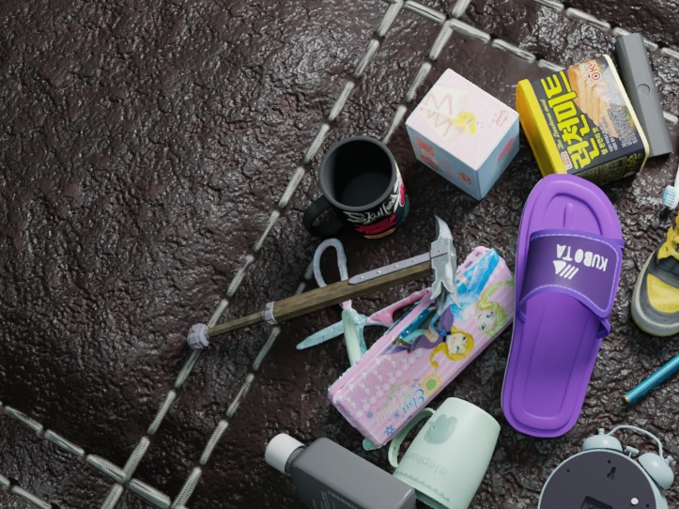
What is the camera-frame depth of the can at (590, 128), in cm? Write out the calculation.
Opposite edges: (562, 70), (604, 185)
Real span parallel to the image plane ≈ 13.2 cm
Span in pixels = √((604 - 562)² + (185 - 70)²) = 122 px
Focal length ≈ 860 px
Distance from the camera = focal length · real span / span in pixels = 860 · 13.2 / 122 = 93.0 cm
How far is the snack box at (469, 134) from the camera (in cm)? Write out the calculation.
Opposite edges: (419, 103), (509, 164)
Real span parallel to the image plane ≈ 11.8 cm
Span in pixels = √((509 - 419)² + (164 - 103)²) = 109 px
Distance from the camera = focal length · real span / span in pixels = 860 · 11.8 / 109 = 93.1 cm
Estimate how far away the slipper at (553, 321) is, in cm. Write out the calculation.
Opposite edges: (578, 177), (550, 438)
Real span parallel to the image plane ≈ 26.0 cm
Span in pixels = √((578 - 550)² + (438 - 177)²) = 262 px
Distance from the camera = focal length · real span / span in pixels = 860 · 26.0 / 262 = 85.3 cm
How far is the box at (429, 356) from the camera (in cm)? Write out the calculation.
Opposite edges: (348, 423), (507, 265)
Real span parallel to the image plane ≈ 23.7 cm
Span in pixels = √((507 - 348)² + (423 - 265)²) = 224 px
Distance from the camera = focal length · real span / span in pixels = 860 · 23.7 / 224 = 91.0 cm
